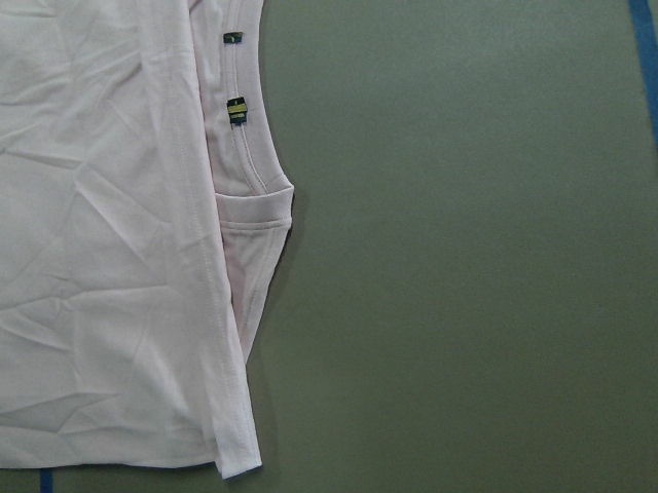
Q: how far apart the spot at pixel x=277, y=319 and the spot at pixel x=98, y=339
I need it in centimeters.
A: Roughly 12.5cm
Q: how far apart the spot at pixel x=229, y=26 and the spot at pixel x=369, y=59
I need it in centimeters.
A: Roughly 9.9cm
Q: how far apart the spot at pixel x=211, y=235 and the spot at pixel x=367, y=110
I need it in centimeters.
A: Roughly 12.4cm
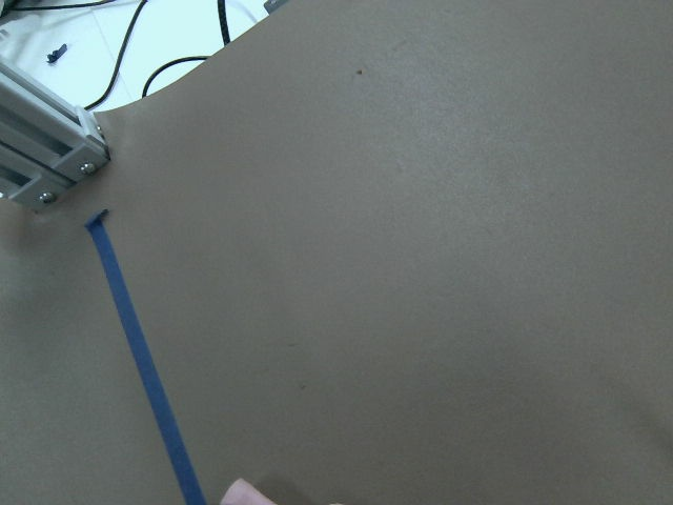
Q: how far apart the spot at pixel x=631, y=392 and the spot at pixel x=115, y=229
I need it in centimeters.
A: Roughly 28.7cm
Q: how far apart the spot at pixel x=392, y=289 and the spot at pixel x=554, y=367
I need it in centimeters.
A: Roughly 7.9cm
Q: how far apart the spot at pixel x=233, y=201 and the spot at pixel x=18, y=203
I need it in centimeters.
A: Roughly 14.1cm
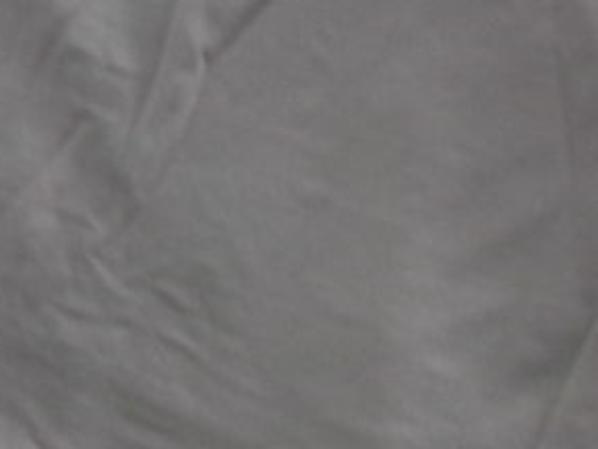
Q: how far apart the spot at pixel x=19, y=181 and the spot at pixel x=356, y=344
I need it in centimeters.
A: Roughly 10.4cm
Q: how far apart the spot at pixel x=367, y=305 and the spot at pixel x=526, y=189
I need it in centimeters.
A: Roughly 4.9cm
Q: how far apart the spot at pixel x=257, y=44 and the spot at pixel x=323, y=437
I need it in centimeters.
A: Roughly 10.4cm
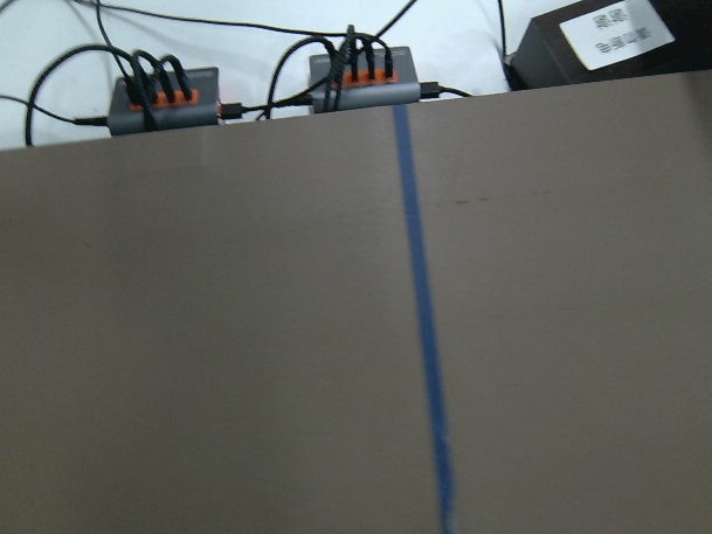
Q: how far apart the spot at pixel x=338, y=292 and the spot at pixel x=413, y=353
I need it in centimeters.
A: Roughly 6.1cm
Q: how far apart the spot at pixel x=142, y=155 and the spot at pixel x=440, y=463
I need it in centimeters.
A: Roughly 28.1cm
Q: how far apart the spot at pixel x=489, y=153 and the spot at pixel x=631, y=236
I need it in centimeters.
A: Roughly 10.8cm
